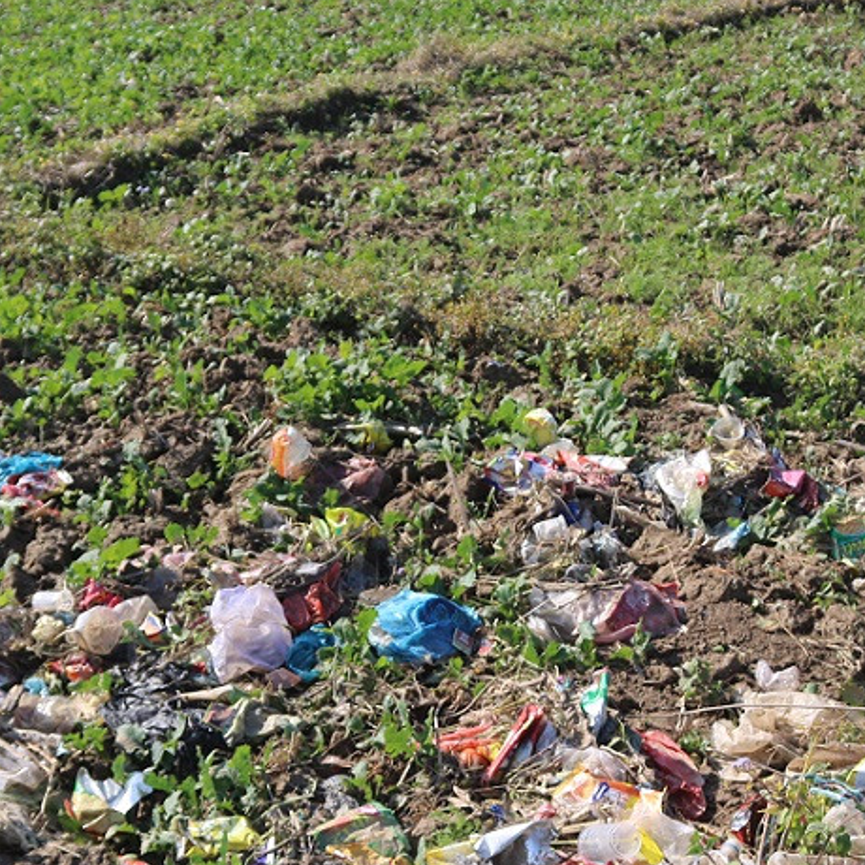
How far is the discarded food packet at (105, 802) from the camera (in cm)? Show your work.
Edges: (72, 793), (150, 793)
Physical size ≈ 28.7 cm
Apparent size = 150 - 72 = 78 px
Focal length ≈ 1270 px
Distance = focal length * physical size / apparent size = 1270 * 28.7 / 78 = 467.3 cm
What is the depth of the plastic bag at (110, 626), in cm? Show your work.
Edges: (72, 641), (155, 604)
Physical size ≈ 39.6 cm
Apparent size = sqrt((155 - 72)^2 + (641 - 604)^2) = 91 px
Distance = focal length * physical size / apparent size = 1270 * 39.6 / 91 = 552.7 cm
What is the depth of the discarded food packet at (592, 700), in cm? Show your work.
Edges: (598, 672), (596, 739)
Physical size ≈ 26.3 cm
Apparent size = sqrt((598 - 596)^2 + (739 - 672)^2) = 67 px
Distance = focal length * physical size / apparent size = 1270 * 26.3 / 67 = 498.5 cm
